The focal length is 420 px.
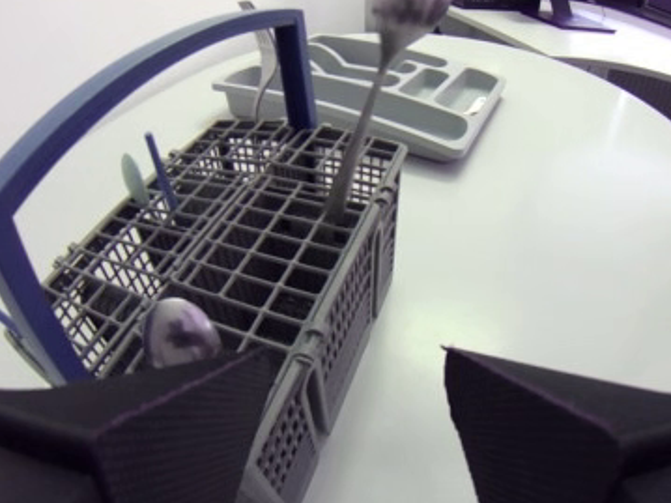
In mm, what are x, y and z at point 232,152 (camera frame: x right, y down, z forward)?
(-66, -63, 261)

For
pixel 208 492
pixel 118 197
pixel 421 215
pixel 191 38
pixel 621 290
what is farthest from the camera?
pixel 118 197

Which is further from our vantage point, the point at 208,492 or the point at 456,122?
the point at 456,122

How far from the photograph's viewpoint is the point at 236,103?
55.6 cm

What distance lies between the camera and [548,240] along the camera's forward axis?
36.7 cm

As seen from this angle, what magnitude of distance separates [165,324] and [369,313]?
0.543 ft

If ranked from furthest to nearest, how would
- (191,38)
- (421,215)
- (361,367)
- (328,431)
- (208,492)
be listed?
(421,215) > (361,367) > (328,431) > (191,38) > (208,492)

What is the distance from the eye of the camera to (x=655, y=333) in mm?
277

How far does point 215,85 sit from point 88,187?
22.2 cm

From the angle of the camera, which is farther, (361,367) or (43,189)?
(43,189)

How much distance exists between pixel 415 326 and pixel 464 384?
0.708 ft

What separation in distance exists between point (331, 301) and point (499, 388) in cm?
10.5

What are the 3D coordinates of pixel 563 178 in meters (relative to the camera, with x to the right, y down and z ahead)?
(0.266, -0.086, 0.441)

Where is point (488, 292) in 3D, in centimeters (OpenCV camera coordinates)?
(12.3, 3.3, 32.4)

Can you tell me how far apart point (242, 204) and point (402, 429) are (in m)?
0.17

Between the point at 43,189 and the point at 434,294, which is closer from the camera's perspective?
the point at 434,294

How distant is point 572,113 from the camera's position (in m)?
0.58

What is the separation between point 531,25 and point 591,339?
119.5 cm

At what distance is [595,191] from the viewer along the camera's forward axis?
1.382ft

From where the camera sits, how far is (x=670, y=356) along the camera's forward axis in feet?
0.85

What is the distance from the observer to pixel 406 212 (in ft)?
1.32

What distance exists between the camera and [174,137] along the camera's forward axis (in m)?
0.55

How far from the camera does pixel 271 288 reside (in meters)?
0.18
